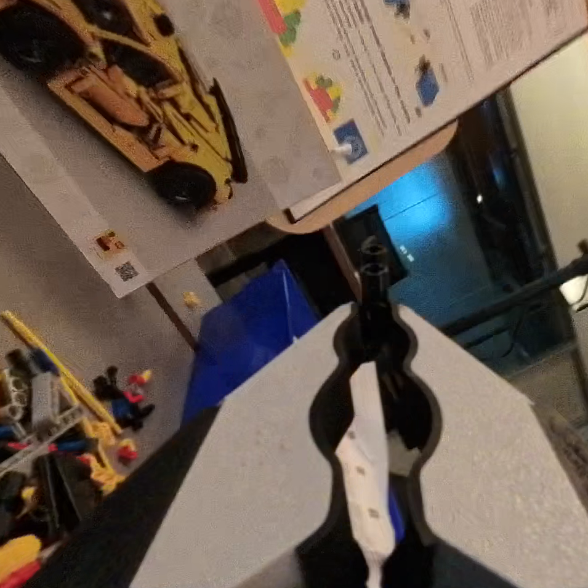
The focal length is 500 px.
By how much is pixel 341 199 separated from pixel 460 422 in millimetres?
384

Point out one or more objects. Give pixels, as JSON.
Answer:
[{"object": "small black connector", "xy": [372, 266]}]

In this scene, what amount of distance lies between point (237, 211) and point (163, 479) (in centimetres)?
33.3

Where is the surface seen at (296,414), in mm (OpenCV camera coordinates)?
(1, 23, 92)

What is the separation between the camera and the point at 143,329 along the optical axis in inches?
16.24

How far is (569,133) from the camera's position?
12.272 ft

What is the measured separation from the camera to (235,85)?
0.373m

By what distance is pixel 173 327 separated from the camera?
0.471m

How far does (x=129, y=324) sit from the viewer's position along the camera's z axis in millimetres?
398

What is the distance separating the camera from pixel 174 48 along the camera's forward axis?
0.363m

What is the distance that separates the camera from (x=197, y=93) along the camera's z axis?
0.373 m

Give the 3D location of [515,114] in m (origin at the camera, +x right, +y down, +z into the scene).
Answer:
(1.707, -1.346, 3.747)

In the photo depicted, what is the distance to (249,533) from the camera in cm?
6.9
